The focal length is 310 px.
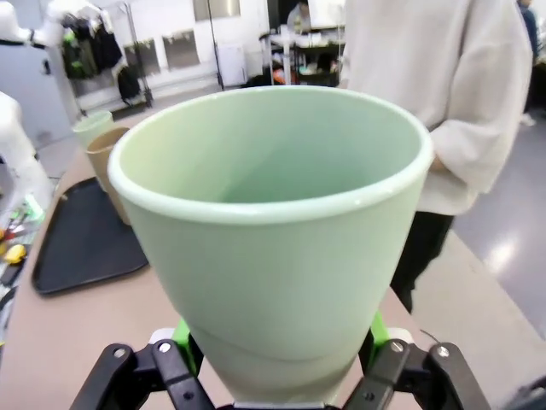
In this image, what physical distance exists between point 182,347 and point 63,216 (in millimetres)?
623

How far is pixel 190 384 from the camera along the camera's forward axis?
0.277ft

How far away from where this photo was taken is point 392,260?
0.074m

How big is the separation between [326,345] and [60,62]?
4466 millimetres

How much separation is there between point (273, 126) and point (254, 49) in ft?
14.675

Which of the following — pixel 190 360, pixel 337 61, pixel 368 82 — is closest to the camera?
pixel 190 360

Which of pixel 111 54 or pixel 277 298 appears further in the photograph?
pixel 111 54

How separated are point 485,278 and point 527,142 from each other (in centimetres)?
220.7

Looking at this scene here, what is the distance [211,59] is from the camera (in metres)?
3.816

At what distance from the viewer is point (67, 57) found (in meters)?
2.909

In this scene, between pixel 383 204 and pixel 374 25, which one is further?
pixel 374 25

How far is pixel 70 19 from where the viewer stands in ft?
2.094

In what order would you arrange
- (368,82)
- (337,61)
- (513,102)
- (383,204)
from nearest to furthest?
(383,204) < (513,102) < (368,82) < (337,61)

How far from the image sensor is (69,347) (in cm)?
33.4

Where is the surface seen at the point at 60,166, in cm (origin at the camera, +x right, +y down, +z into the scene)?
(-230.2, -54.5, 275.3)

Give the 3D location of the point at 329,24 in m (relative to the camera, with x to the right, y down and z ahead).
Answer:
(0.523, -1.810, 2.493)

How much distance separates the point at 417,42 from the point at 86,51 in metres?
3.933

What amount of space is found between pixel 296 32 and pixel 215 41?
4.082ft

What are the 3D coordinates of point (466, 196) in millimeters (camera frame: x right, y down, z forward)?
(358, -37, 499)

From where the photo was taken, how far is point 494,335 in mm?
1138

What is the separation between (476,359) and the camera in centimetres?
107.7

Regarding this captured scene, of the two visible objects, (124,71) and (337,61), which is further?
(124,71)

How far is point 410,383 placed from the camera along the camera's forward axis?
0.091m
